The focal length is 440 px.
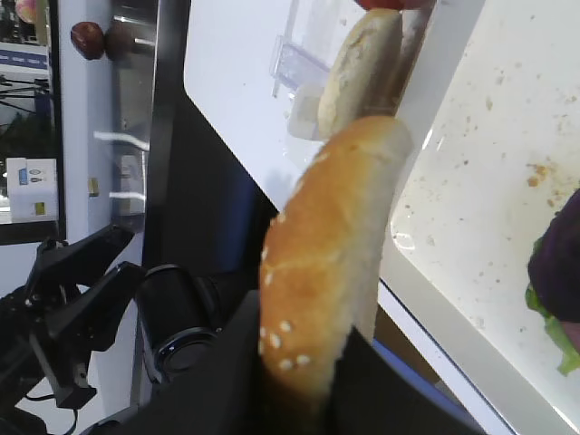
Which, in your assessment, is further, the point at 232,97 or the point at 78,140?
the point at 78,140

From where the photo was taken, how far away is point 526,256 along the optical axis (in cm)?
22.7

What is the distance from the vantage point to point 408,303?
0.270 m

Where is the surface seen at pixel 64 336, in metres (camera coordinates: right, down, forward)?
(-0.170, 0.099, 0.334)

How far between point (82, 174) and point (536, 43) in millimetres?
1605

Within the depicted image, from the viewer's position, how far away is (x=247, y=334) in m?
0.093

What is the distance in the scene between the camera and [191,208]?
79.8 cm

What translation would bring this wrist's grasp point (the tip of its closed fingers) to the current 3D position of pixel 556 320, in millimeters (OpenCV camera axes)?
(109, 15, 64)

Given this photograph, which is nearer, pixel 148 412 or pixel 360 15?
pixel 148 412

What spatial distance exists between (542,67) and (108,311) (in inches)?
13.10

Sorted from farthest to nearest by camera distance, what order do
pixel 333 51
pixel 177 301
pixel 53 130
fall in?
pixel 53 130 → pixel 177 301 → pixel 333 51

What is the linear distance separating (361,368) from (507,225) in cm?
18.5

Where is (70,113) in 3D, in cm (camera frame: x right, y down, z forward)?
(-72.5, -29.4, 145.4)

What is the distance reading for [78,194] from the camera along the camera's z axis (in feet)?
5.295

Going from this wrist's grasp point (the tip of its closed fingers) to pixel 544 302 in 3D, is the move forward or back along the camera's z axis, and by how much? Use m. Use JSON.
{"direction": "forward", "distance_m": 0.054}

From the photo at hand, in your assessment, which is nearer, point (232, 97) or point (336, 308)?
point (336, 308)

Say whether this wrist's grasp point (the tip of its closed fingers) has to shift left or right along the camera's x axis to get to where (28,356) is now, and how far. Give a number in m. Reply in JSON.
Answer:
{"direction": "left", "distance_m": 0.207}

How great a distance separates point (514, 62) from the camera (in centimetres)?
22.7

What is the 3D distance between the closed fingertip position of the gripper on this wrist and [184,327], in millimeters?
324

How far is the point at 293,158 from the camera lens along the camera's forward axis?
424mm

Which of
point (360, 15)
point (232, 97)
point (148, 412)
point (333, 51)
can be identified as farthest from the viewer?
point (232, 97)

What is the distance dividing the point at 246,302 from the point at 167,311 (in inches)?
13.70

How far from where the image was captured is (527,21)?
0.721 feet

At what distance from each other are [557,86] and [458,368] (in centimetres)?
15.1

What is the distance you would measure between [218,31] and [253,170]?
193 millimetres

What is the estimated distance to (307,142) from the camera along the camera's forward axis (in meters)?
0.400

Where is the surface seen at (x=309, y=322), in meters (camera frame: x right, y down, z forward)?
(0.003, 0.021, 0.078)
